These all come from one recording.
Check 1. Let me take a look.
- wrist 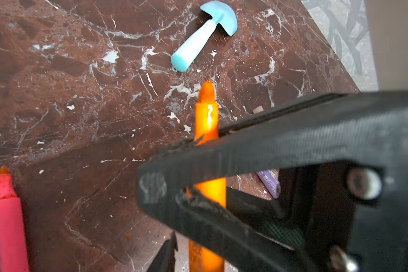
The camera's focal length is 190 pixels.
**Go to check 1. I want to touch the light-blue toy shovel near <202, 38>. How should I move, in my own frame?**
left 0.3 centimeters, up 8.8 centimeters, forward 25.6 centimeters

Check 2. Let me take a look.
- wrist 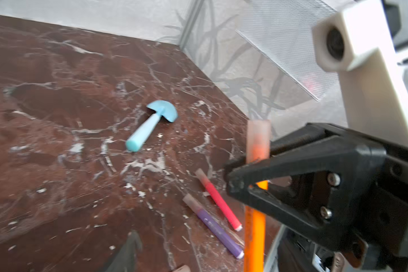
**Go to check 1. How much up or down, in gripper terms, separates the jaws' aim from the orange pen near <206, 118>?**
up 6.2 centimeters

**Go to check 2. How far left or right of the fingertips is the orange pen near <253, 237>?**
right 3.6 centimeters

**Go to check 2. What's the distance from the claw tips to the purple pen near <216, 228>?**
25.2 centimeters

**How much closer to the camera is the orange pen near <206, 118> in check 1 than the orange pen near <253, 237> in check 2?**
6.7 centimeters

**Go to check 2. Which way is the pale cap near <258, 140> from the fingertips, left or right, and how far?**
right 3.5 centimeters

